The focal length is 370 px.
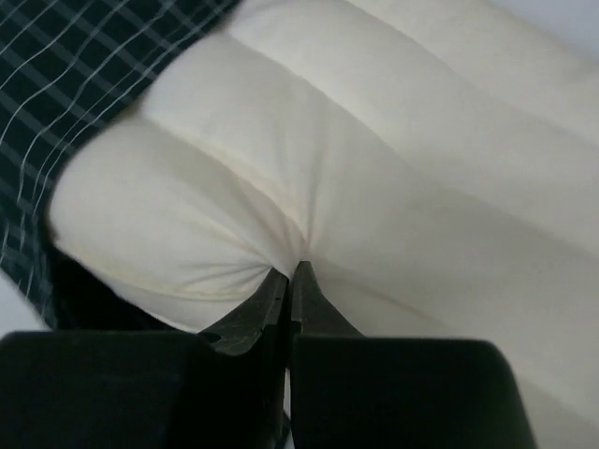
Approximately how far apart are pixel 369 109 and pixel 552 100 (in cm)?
11.3

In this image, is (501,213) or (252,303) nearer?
(252,303)

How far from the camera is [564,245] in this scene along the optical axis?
21.3cm

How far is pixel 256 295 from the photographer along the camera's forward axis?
0.344 feet

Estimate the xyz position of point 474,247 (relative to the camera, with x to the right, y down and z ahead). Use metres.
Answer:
(0.099, 0.015, 0.214)

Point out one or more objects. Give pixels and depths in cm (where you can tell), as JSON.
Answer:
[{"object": "pillow", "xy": [393, 159], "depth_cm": 22.6}, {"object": "pillowcase", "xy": [65, 84]}]

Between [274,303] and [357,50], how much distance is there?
0.20 metres

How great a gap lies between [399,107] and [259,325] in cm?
18.7

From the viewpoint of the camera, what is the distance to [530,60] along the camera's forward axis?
22.8cm

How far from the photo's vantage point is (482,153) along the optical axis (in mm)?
221

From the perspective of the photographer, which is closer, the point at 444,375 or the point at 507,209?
the point at 444,375

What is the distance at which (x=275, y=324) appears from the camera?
85mm

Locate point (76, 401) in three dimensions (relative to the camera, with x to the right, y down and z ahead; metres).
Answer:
(-0.019, 0.015, 0.030)

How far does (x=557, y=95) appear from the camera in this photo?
0.22 m

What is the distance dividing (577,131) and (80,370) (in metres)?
0.27

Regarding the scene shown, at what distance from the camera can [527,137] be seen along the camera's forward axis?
0.725 feet

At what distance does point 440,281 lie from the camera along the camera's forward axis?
211 millimetres

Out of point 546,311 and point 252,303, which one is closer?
point 252,303
